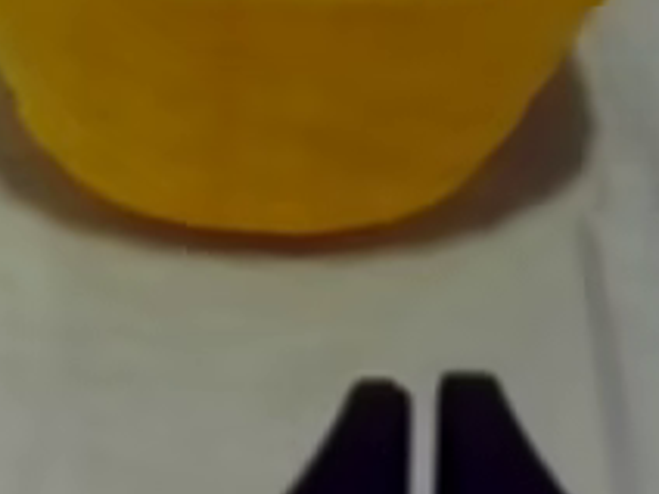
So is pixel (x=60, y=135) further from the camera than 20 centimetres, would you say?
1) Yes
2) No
1
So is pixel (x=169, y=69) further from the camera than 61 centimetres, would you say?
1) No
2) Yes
1
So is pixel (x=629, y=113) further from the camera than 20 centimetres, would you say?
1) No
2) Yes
2
